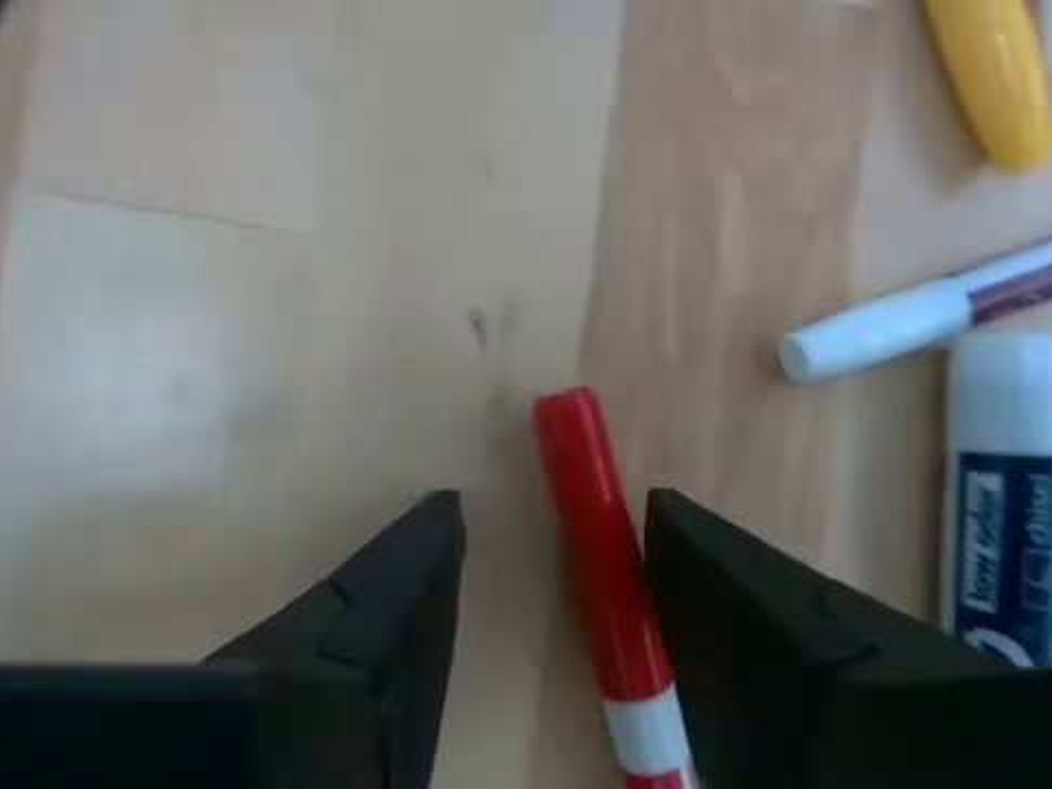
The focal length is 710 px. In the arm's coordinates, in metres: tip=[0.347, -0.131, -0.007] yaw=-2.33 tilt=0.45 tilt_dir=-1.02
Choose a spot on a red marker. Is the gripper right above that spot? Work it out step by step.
Red marker: at (630, 665)
Going straight down, the gripper lands at: (557, 525)
Gap right in the picture ≈ 0.011 m
Gap up in the picture ≈ -0.020 m
Picture right, in the arm's axes = (cos(yaw), sin(yaw)) = (cos(-2.33), sin(-2.33)) = (-0.688, -0.725)
Picture up, in the arm's axes = (-sin(yaw), cos(yaw)) = (0.725, -0.688)
Move = gap right × picture right + gap up × picture up = 0.011 × (-0.688, -0.725) + (-0.020) × (0.725, -0.688) = (-0.022, 0.006) m
New position = tip + move = (0.347, -0.131) + (-0.022, 0.006) = (0.325, -0.125) m
Length of the move = √((-0.022)² + 0.006²) = 0.023 m
Lined up (within 0.02 m)? 0.023 ≥ 0.02, so no
